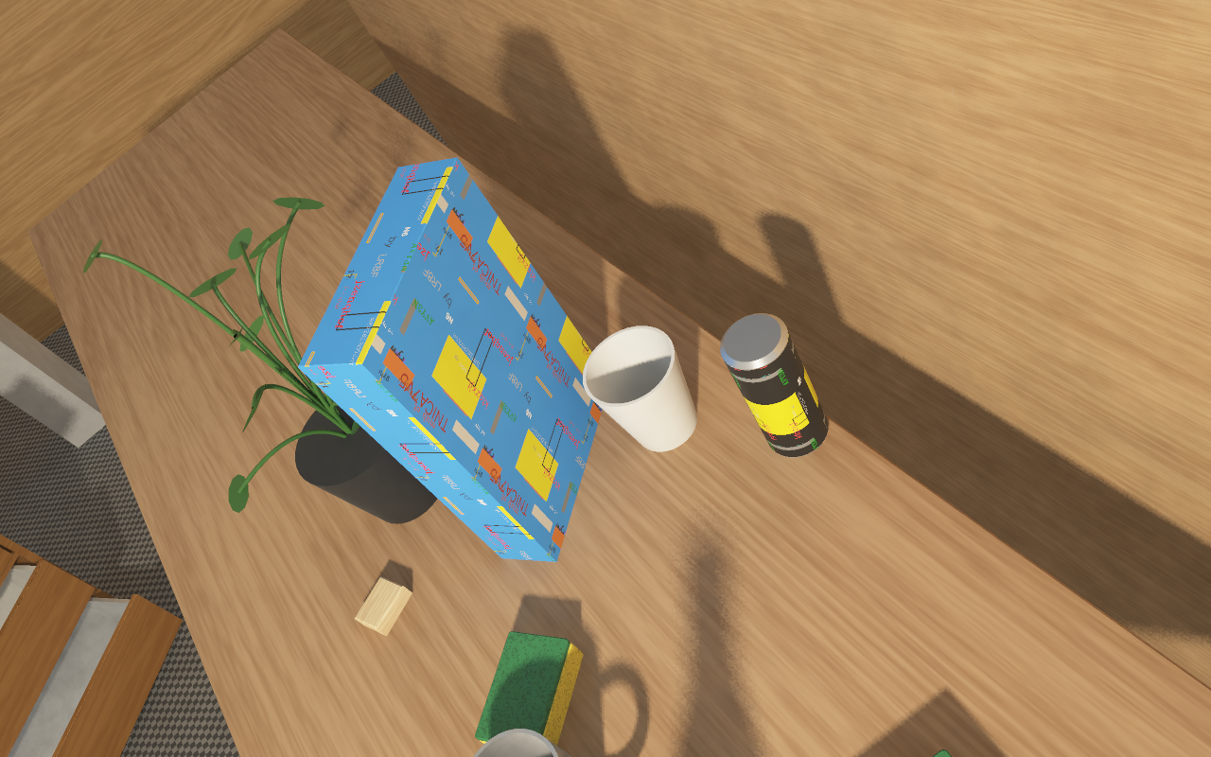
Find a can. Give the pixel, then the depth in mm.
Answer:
(775, 384), 748 mm

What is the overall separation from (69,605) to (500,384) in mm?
1601

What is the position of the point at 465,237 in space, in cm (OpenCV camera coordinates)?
(-10.7, -10.7, 76.0)

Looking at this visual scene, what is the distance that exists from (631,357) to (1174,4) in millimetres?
518

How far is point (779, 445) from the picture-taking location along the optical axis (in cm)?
81.5

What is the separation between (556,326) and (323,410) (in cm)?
22.0

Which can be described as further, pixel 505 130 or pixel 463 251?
pixel 505 130

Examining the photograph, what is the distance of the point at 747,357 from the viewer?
28.97 inches

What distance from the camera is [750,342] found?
743mm

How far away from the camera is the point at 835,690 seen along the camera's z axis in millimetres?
702

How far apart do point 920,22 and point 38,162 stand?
290.2 cm

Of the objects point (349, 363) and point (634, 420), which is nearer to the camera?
point (349, 363)

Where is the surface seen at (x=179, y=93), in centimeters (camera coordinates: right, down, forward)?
(-125.1, -83.7, 291.7)

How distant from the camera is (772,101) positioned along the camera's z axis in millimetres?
815

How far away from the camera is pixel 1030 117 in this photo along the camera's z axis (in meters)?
0.58

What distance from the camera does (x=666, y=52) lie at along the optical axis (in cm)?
90.9

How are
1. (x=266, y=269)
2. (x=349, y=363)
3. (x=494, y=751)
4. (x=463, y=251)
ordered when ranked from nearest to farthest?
(x=349, y=363) < (x=494, y=751) < (x=463, y=251) < (x=266, y=269)

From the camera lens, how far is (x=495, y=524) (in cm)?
82.8

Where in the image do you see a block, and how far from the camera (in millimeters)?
[383,606], 893 millimeters
